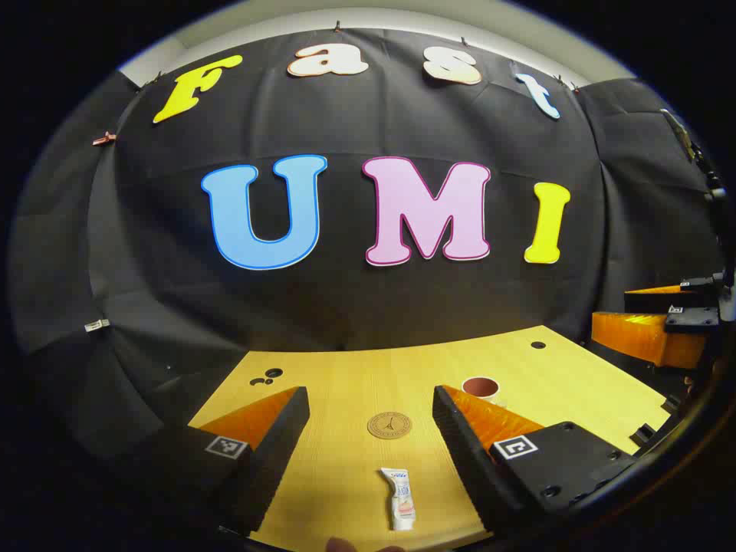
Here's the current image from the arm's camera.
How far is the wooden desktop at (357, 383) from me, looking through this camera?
0.581 meters.
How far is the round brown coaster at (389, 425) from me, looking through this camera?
0.419 meters.
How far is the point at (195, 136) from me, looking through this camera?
0.468 meters.
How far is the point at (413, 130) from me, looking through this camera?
0.537 meters.
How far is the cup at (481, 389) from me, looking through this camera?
0.408 meters.
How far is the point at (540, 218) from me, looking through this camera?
0.626 meters.
